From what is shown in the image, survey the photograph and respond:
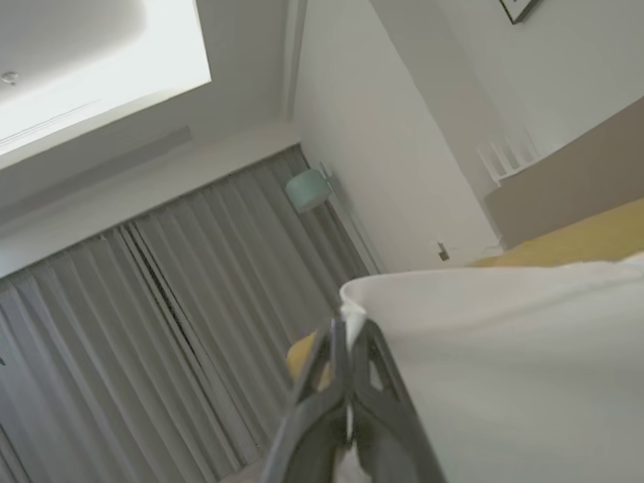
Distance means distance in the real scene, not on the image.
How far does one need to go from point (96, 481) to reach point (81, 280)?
1455mm

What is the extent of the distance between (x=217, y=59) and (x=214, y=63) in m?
0.034

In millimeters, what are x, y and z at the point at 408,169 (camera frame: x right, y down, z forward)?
(424, -347, 2242)

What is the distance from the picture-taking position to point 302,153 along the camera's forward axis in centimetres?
385.7

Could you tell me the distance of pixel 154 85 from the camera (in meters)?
2.878

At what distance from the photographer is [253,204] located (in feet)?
12.128

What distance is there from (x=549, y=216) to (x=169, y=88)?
7.583ft

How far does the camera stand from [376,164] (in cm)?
258.3

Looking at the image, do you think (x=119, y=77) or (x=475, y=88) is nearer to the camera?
(x=475, y=88)

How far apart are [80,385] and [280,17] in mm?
2808

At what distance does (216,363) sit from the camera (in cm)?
337.1

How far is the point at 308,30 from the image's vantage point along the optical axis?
103.34 inches

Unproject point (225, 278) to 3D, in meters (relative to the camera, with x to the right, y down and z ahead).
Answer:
(-0.744, 0.287, 3.527)

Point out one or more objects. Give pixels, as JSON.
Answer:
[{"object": "garment", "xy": [586, 407]}]

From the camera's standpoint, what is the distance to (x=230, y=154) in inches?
146.47

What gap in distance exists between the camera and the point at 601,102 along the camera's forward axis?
142.2 cm

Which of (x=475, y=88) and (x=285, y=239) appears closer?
(x=475, y=88)

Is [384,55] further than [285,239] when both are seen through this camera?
No
